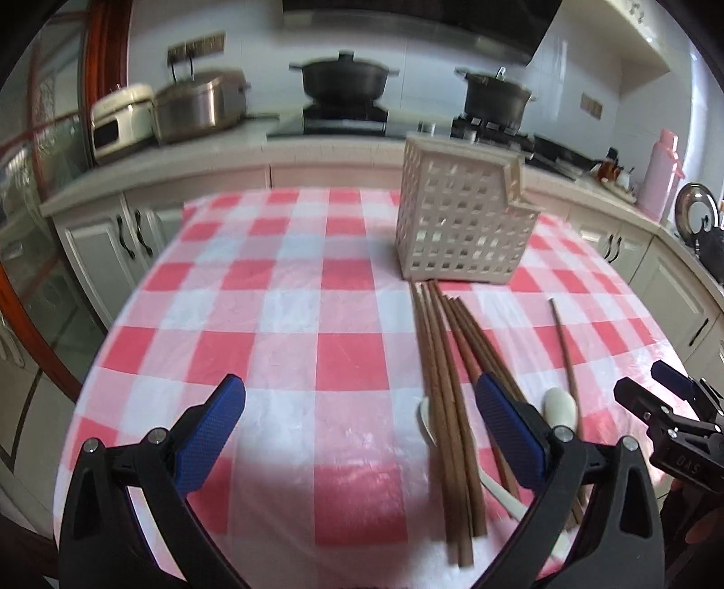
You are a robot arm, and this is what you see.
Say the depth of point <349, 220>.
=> 41.0 cm
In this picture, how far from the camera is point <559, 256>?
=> 39.4 cm
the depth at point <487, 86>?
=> 55.1 cm
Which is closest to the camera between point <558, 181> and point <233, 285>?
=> point <233, 285>
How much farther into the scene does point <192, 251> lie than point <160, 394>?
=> 15.4 cm
